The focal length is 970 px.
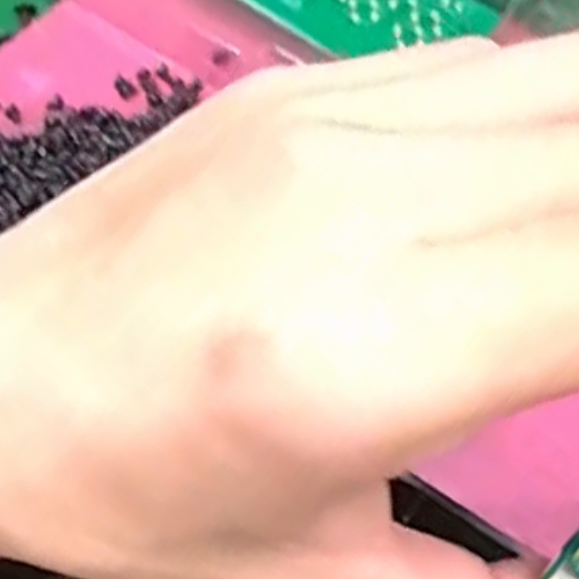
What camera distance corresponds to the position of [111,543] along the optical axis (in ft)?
0.439

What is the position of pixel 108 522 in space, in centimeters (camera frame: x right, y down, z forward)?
(-2.5, 3.3, 13.1)

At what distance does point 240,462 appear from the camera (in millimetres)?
114

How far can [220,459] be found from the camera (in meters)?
0.115

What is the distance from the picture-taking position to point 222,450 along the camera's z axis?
0.375ft

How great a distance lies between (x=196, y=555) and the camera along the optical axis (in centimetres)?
13.5

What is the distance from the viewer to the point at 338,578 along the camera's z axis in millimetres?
139

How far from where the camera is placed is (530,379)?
0.107m

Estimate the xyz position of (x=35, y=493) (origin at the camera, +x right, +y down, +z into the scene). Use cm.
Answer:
(-3.6, 2.9, 13.4)

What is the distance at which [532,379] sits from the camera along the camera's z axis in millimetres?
108

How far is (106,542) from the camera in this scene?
13.4 centimetres

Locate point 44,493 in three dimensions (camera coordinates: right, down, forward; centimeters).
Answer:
(-3.5, 2.9, 13.3)
